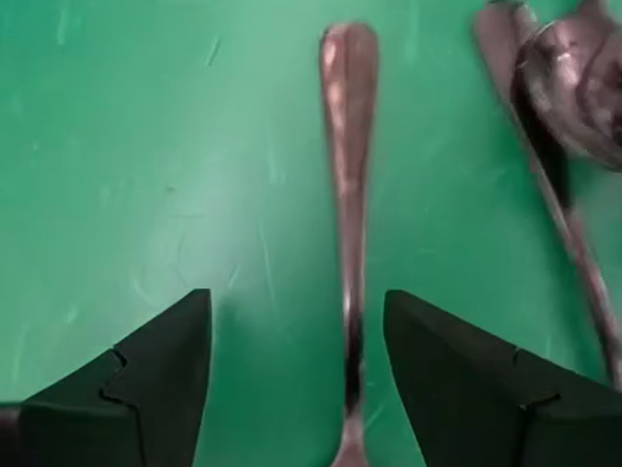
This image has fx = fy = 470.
Along the viewing direction, how far away is the plain metal spoon handle located at (x=348, y=182)?
12.9 centimeters

Depth estimate for the point at (x=377, y=300), please.
12.5 centimeters

Find the depth of the point at (x=358, y=164).
13.0 centimeters

